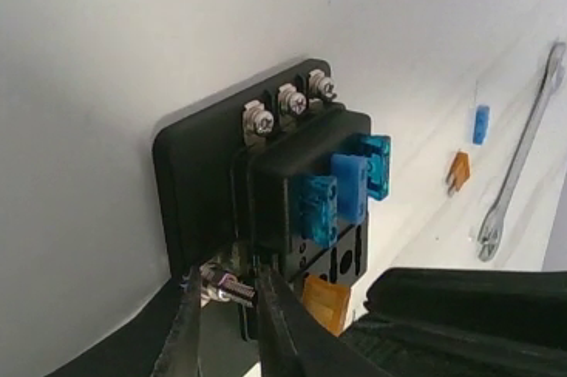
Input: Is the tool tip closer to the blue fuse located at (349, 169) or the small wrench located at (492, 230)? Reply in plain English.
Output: The closer one is the blue fuse.
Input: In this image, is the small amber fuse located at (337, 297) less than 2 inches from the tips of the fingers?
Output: yep
